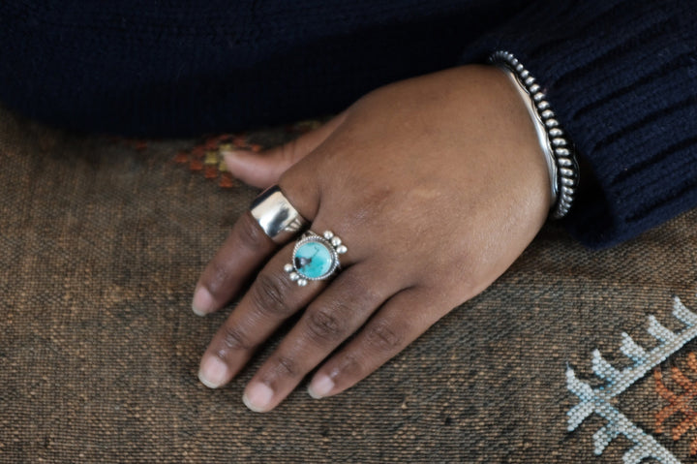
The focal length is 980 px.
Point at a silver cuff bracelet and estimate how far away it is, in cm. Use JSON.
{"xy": [545, 134], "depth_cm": 38.6}
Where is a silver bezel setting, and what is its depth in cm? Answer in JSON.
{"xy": [325, 242], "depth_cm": 37.0}
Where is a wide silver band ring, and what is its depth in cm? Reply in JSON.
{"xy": [277, 215], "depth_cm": 38.3}
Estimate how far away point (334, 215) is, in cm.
37.2
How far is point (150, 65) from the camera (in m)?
0.410
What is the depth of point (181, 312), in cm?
39.4
